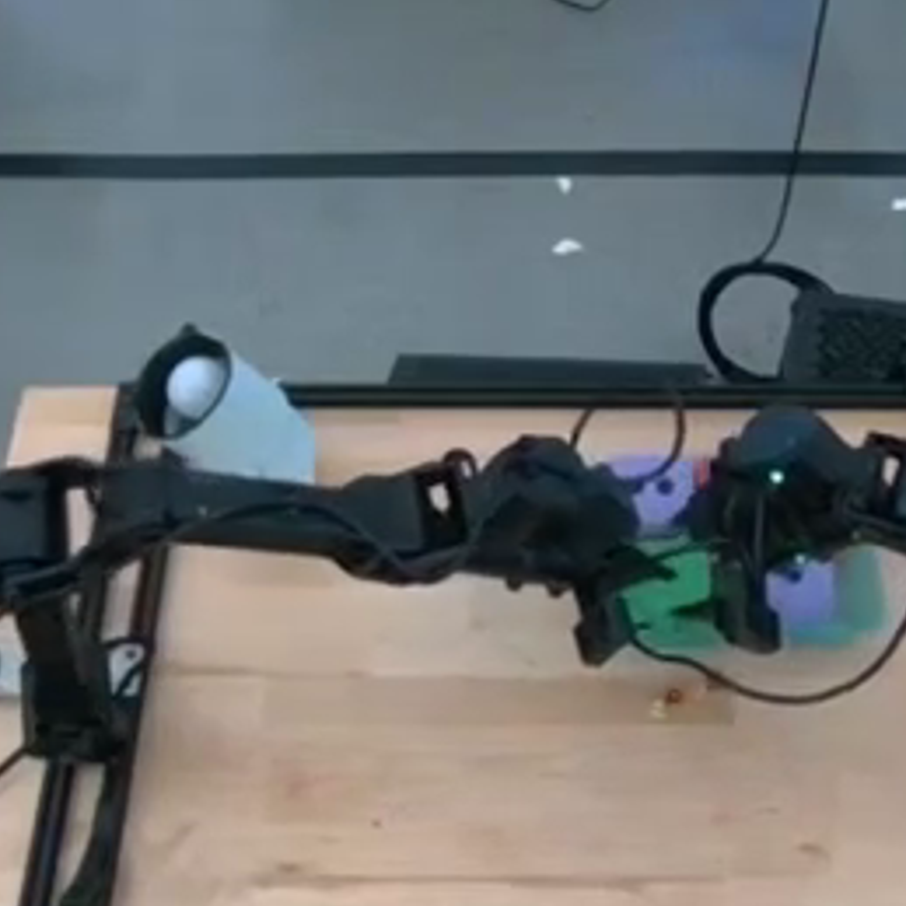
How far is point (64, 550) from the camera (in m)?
0.711
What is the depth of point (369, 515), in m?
0.786
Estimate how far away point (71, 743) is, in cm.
94.2
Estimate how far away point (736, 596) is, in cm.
88.4
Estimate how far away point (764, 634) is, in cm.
88.9
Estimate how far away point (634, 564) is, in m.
0.935
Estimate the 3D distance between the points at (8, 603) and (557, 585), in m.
0.403
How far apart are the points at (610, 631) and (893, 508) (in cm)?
22.8
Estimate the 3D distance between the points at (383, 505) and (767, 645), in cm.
32.7
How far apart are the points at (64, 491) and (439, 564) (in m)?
0.255
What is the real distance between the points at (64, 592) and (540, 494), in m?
0.317
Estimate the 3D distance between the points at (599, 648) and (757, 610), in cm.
13.2
